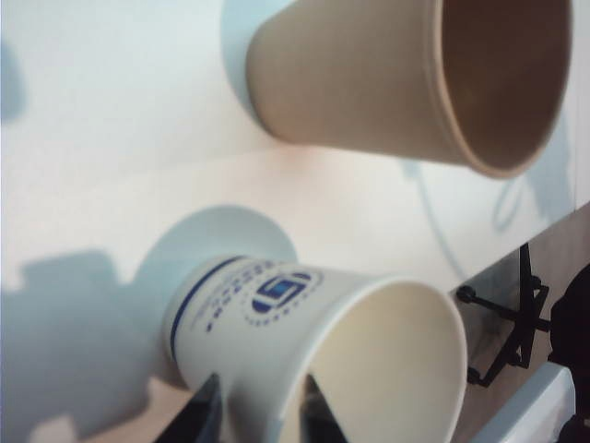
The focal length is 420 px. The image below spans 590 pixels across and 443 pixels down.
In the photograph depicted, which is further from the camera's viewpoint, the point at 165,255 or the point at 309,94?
the point at 165,255

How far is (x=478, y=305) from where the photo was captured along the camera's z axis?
1782mm

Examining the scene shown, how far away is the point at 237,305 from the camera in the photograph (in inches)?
4.89

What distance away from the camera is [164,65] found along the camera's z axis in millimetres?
145

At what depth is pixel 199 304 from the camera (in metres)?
0.139

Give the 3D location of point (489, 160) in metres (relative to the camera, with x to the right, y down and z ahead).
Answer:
(0.053, -0.018, 0.119)

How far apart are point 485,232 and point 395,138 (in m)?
0.214

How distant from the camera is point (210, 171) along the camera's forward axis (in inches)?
6.34

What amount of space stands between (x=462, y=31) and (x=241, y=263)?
0.109 m

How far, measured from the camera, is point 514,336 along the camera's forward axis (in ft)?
6.020

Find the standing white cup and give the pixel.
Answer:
(313, 342)

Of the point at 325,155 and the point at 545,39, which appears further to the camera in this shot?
the point at 325,155

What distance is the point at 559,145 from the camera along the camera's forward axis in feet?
1.171

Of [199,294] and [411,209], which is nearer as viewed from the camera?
[199,294]

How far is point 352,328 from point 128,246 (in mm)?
84

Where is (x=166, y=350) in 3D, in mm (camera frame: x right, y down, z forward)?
(-52, 48, 159)

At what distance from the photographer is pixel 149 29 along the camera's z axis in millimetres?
140

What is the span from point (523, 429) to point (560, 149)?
0.870 feet
